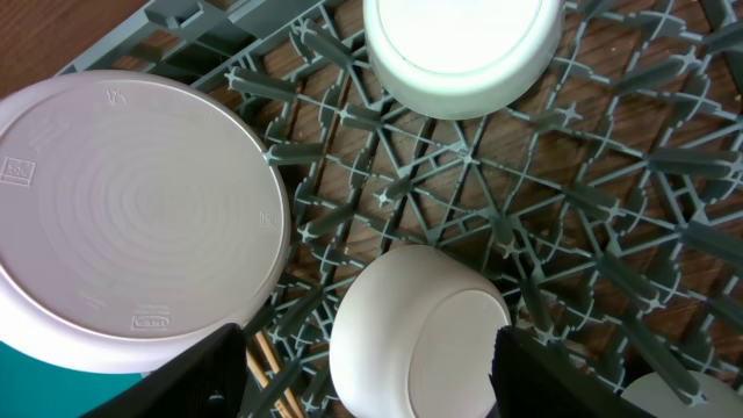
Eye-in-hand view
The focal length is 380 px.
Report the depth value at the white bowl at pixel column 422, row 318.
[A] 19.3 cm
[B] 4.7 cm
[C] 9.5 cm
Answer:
[A] 19.3 cm
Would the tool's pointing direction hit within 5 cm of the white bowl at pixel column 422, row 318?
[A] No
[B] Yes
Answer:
[A] No
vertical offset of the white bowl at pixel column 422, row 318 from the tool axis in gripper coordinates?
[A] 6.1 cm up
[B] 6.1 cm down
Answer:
[B] 6.1 cm down
